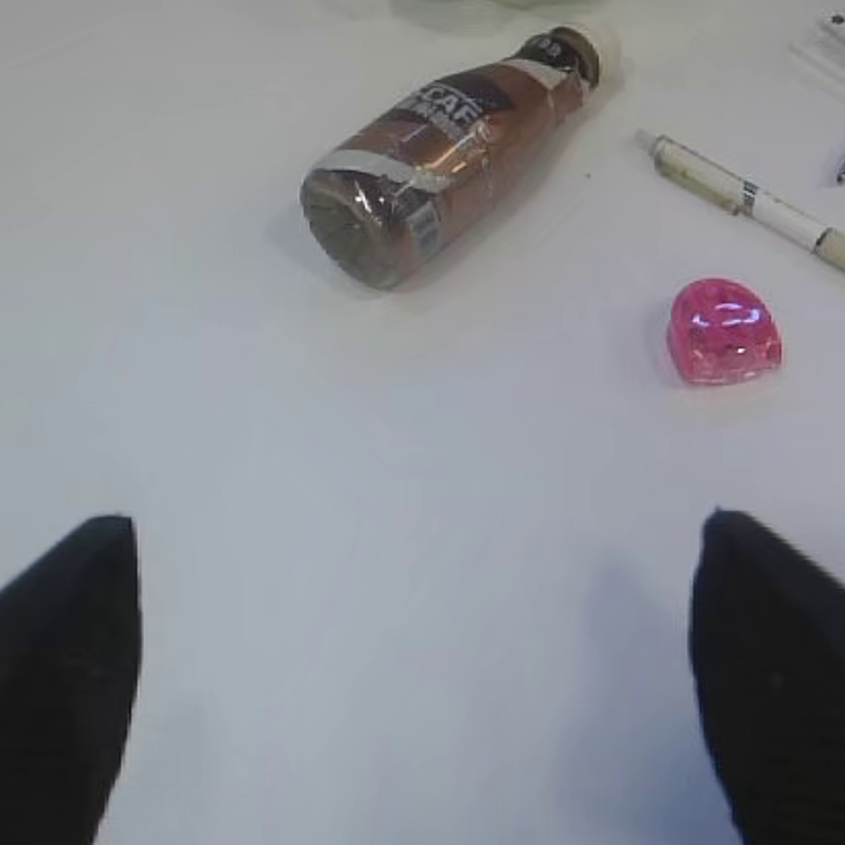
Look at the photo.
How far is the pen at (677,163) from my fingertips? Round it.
Roughly 36 centimetres

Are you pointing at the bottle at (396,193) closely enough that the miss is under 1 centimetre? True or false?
False

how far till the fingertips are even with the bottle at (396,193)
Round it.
Roughly 28 centimetres

